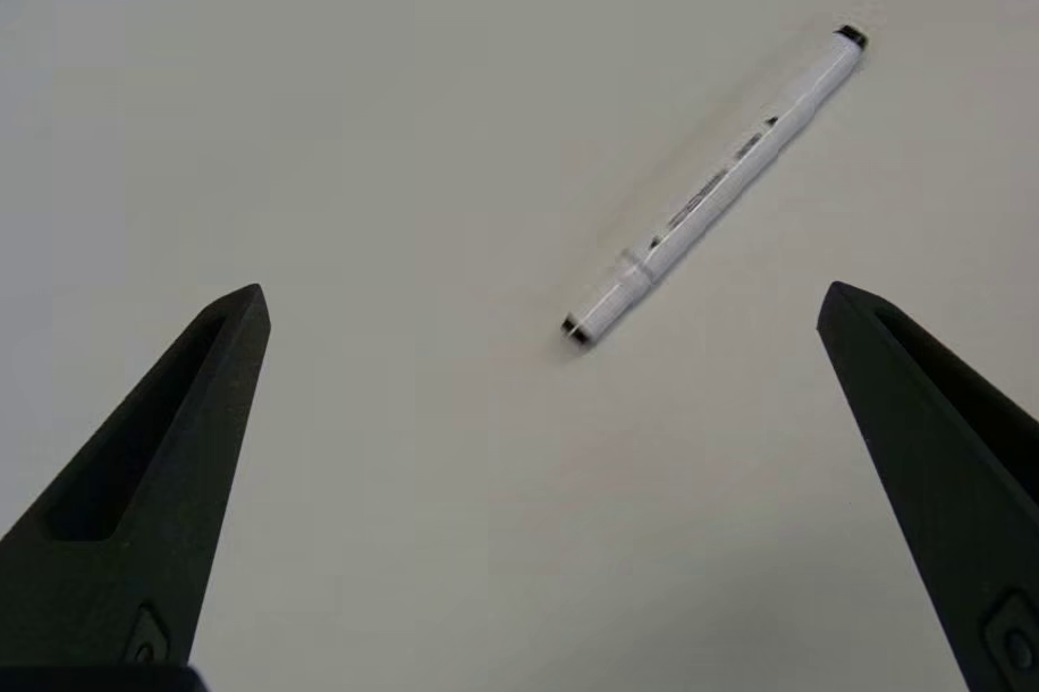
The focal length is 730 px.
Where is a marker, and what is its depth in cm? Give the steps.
Pixel: (647, 260)
Edge pixels: (571, 337), (864, 35)
Apparent size = √((864 - 571)² + (337 - 35)²) = 421 px
Actual size ≈ 15.5 cm
Depth = focal length · actual size / apparent size = 730 · 15.5 / 421 = 26.9 cm
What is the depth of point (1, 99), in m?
0.387
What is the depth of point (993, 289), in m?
0.246
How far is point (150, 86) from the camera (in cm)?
36.1
